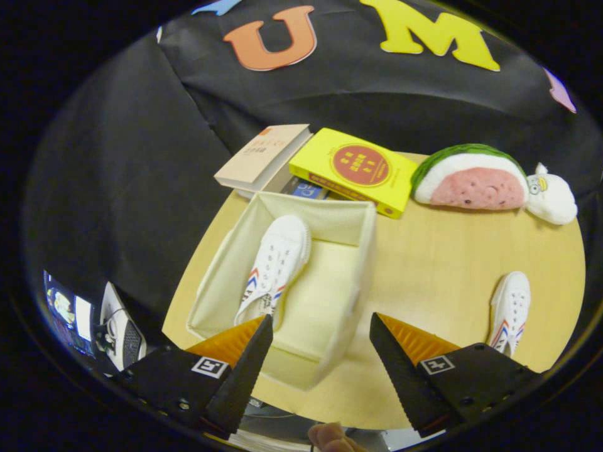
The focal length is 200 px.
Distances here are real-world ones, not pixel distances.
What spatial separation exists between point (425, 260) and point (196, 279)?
560 mm

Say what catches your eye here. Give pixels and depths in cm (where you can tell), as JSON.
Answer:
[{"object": "tan book", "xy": [262, 157], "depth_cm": 47.5}, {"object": "blue book", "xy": [307, 188], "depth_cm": 46.6}, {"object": "small white plush", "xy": [551, 198]}, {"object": "watermelon plush", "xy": [470, 179], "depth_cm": 27.9}, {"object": "yellow book", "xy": [353, 169], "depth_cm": 41.0}, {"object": "storage box", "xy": [319, 301], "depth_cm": 33.7}]

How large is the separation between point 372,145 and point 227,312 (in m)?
0.52

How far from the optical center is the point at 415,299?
0.944 ft

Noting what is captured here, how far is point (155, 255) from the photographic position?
2.419ft

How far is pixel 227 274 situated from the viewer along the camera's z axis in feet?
0.95

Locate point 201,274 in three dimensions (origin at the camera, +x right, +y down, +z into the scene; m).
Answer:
(-0.278, 0.147, 0.495)

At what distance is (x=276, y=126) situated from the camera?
59.4 cm

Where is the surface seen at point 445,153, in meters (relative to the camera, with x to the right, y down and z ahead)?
(0.285, -0.174, 0.306)

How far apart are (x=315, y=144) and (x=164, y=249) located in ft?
2.68

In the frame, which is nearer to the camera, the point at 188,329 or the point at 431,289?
the point at 188,329

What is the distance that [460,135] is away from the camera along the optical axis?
0.42 m

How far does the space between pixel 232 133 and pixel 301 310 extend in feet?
2.71

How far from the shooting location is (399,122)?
1.613 feet

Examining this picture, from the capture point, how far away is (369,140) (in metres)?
0.60

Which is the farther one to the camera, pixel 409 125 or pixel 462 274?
pixel 409 125

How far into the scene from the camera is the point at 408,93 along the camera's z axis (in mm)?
391

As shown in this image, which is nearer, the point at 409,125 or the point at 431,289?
the point at 431,289
